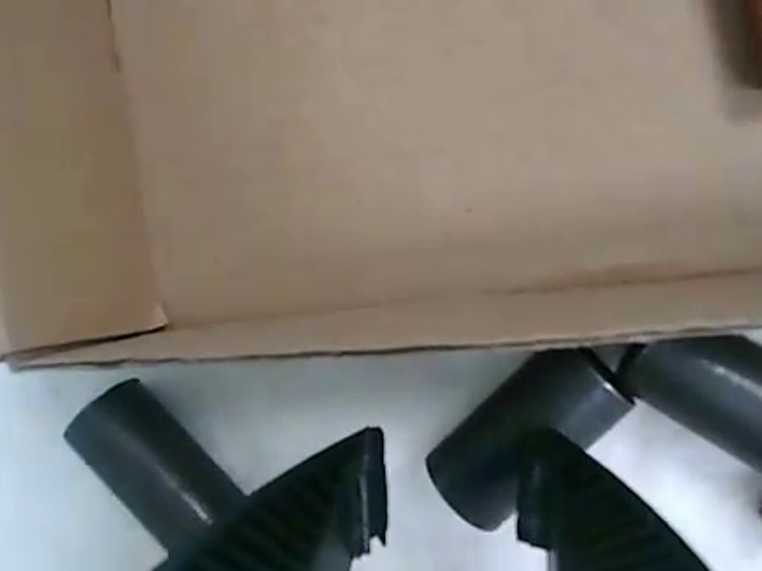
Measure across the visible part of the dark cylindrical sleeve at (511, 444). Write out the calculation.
True size ≈ 3.7 cm
Edge pixels: (447, 503), (602, 364)
Size in pixels = √((602 - 447)² + (503 - 364)²) = 208 px
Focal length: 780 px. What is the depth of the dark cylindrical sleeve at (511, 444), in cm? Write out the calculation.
Distance from the camera = focal length × true size / size in pixels = 780 × 3.7 / 208 = 13.9 cm
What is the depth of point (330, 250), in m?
0.15
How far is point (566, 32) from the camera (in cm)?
13.2
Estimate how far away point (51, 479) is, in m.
0.17
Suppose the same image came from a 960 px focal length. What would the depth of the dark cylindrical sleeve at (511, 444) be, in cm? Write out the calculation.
Distance from the camera = focal length × true size / size in pixels = 960 × 3.7 / 208 = 17.1 cm
